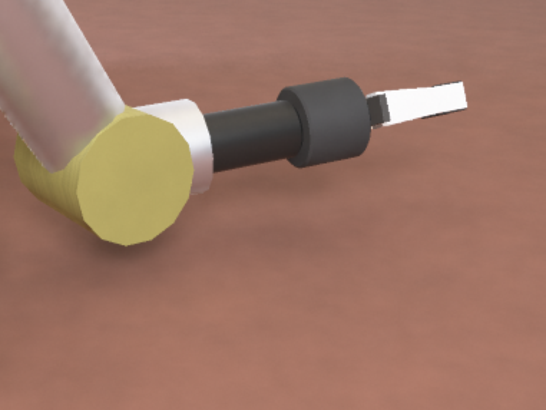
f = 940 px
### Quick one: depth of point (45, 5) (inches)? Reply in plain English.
Maybe 20.7 inches.

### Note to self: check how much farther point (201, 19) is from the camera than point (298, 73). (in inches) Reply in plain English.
By about 20.8 inches.

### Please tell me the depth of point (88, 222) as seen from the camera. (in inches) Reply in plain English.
Maybe 23.7 inches.

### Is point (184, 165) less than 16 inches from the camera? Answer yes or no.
No

